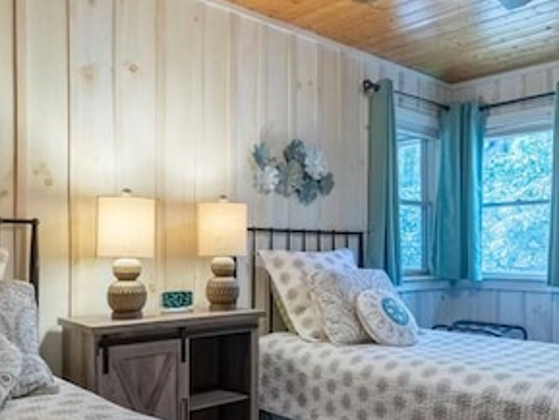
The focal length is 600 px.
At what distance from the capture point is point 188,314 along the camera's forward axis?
2833 mm

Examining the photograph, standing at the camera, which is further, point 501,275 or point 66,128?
point 501,275

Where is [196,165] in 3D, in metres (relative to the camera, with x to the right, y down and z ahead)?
(-0.42, -0.22, 3.34)

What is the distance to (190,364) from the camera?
3.04 m

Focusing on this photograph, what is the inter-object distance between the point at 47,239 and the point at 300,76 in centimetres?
181

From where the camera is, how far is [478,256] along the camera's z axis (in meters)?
4.38

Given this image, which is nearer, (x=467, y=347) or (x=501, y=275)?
(x=467, y=347)

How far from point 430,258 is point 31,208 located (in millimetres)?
2810

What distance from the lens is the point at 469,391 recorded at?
2.12 m

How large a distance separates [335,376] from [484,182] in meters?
2.51

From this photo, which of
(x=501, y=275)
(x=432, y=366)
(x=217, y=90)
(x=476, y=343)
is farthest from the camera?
(x=501, y=275)

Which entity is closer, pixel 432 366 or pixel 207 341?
pixel 432 366

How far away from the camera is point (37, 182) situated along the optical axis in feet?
9.30

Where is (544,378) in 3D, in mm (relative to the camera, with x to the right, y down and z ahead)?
(973, 616, 2041)

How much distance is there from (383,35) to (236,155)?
4.02 feet

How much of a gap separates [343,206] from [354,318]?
46.8 inches

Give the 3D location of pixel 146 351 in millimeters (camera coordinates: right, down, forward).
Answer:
(-546, 598, 2572)

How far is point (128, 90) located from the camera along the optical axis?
10.3 ft

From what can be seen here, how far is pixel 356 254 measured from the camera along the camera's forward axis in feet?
13.3

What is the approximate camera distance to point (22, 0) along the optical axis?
2.86 meters

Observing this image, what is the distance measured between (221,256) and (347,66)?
1.67 meters

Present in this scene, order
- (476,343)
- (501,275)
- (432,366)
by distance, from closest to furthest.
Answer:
(432,366) < (476,343) < (501,275)

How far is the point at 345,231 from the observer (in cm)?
399
